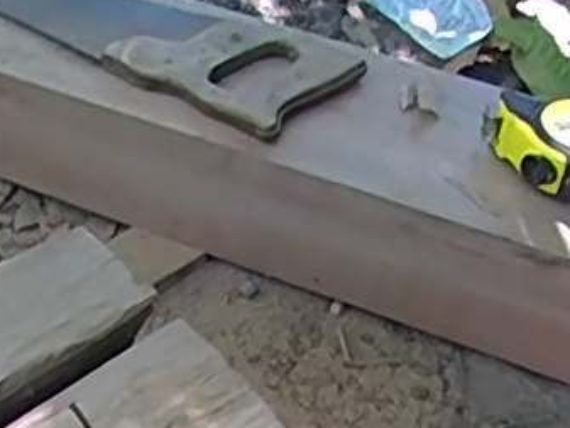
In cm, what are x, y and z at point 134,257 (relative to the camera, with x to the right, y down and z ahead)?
(-13.4, 3.9, 83.5)

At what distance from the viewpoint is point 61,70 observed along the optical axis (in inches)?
31.25

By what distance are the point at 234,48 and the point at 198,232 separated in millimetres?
163

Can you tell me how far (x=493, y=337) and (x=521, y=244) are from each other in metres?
0.111

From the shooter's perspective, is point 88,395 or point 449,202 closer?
point 88,395

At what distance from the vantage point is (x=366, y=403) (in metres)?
0.754

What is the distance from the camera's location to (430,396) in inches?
30.01

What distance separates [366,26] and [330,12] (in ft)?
0.157

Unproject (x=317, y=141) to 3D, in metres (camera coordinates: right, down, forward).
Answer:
(0.025, -0.057, 0.748)

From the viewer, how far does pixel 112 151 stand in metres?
0.802

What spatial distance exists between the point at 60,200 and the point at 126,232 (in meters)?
0.074

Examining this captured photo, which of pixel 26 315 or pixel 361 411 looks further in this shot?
pixel 361 411

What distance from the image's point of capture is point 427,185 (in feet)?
2.383

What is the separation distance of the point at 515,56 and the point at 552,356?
43.6cm

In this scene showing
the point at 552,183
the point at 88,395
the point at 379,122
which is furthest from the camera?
the point at 379,122

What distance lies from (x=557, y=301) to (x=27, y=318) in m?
0.435

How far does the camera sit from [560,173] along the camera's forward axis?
2.251 ft

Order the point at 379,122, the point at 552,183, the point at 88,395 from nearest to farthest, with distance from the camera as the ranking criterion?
the point at 88,395, the point at 552,183, the point at 379,122

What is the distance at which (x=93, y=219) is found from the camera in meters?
0.877

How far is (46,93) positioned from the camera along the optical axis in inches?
31.19

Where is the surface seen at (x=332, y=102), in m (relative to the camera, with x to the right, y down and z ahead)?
(0.039, -0.091, 0.776)

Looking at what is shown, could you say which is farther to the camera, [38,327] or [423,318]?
[423,318]

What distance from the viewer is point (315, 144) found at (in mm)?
744
